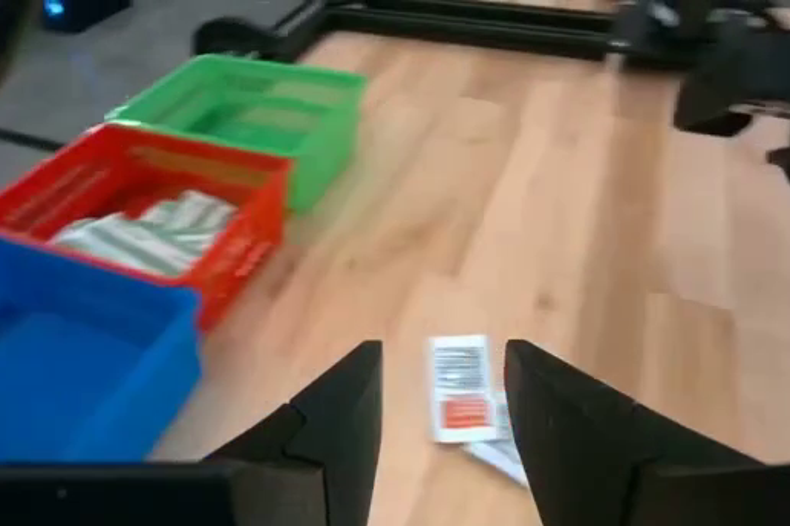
Prompt: Which direction, left or right, would a camera pan that heads away from the red bin at 124,168?
A: left
B: right
Response: B

Prompt: Imagine arms parked at each side of the frame. Which arm, left or right, would need to stretch more to reach the blue bin at 55,367?
A: right
B: left
Response: A

Prompt: Would the red bin at 124,168 be in the half of this photo touching the neighbouring image if the neighbour went on the right?
A: no
B: yes
Response: A

